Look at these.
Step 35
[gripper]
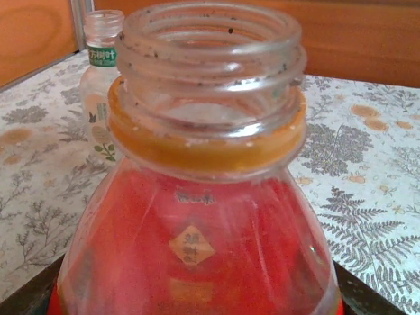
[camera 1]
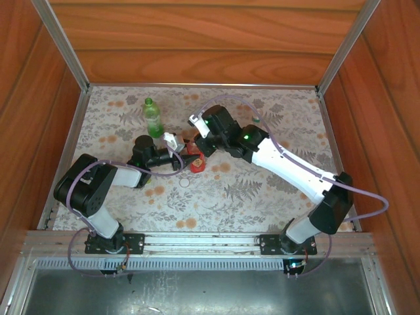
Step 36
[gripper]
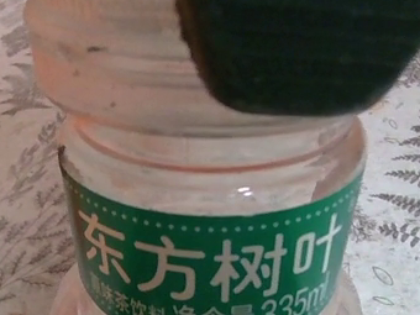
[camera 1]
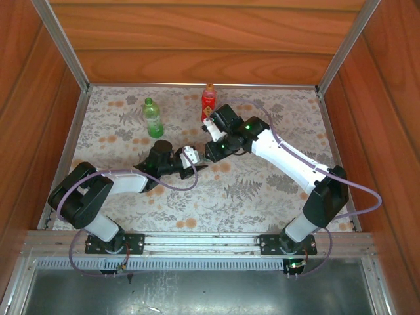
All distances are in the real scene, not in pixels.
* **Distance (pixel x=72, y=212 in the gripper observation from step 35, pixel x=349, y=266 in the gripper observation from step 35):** 9.6 inches
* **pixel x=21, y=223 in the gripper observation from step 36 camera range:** 11.9 inches
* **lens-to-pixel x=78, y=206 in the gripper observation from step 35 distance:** 13.1 inches
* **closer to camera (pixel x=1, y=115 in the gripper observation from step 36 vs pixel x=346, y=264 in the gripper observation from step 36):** pixel x=346, y=264 in the gripper observation from step 36
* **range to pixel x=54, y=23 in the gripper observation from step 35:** 27.4 inches
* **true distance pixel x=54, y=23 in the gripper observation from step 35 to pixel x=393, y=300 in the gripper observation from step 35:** 28.8 inches
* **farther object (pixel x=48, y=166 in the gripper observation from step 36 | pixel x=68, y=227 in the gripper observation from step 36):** pixel x=48, y=166 in the gripper observation from step 36
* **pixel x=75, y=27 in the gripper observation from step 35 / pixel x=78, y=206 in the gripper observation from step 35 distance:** 22.4 inches
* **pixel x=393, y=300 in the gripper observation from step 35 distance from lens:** 10.5 inches
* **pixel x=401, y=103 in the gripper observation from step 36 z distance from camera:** 12.1 inches
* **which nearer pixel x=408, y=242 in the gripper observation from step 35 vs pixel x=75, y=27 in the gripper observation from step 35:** pixel x=408, y=242 in the gripper observation from step 35
